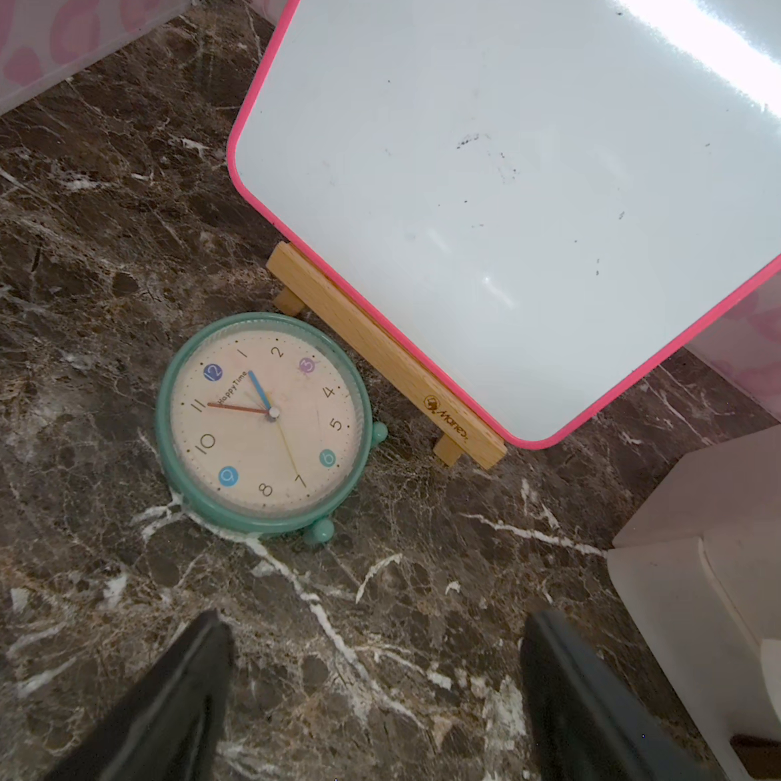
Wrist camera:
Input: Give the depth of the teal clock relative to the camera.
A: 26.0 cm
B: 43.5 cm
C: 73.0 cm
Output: A
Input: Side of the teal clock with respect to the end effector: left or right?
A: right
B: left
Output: B
